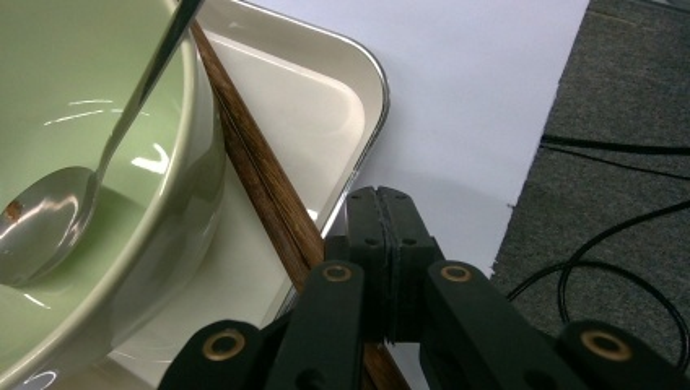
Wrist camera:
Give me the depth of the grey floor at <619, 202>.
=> The grey floor at <619, 202> has a depth from the camera of 74.8 cm.
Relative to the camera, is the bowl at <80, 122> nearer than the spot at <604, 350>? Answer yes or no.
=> no
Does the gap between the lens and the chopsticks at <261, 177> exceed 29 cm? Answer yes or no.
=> no
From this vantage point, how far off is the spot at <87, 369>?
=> In camera coordinates, the spot at <87, 369> has a depth of 11.5 cm.
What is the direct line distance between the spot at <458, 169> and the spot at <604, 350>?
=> The spot at <458, 169> and the spot at <604, 350> are 8.9 cm apart.
